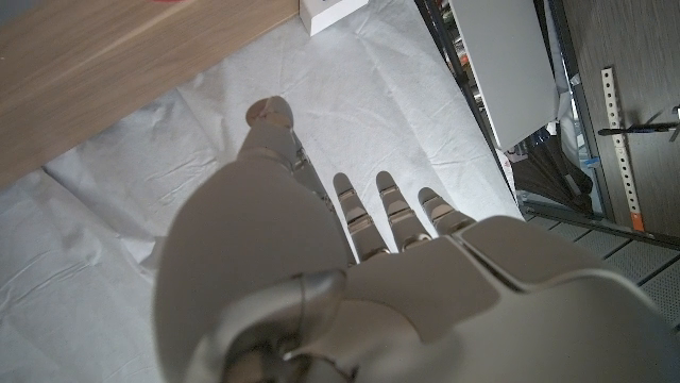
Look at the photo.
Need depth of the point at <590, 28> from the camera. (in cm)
118.9 cm.
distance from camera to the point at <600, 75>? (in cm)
122.2 cm.
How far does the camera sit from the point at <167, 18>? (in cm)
31.8 cm.
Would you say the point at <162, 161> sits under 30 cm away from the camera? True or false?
False.
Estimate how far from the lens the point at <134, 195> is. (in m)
0.505 m.
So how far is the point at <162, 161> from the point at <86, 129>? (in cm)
11.9 cm.
